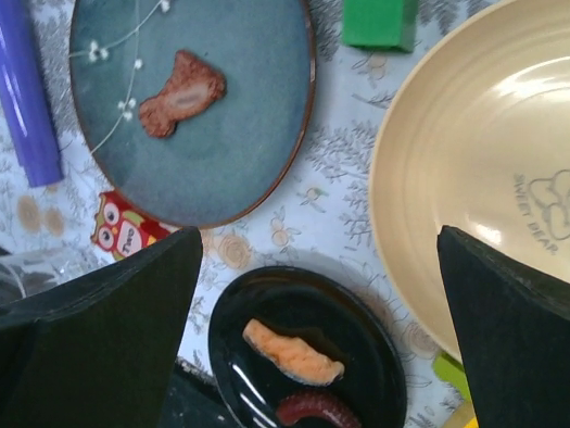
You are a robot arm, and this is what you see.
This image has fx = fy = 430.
Imagine wiping the image blank with a sideways stroke beginning at the right border. Does the yellow plate @ <509, 129> vanish ahead of the centre point?
Answer: yes
Which side, right or left, should the arm veer to avoid clipping the yellow plate @ <509, 129>?
Answer: left
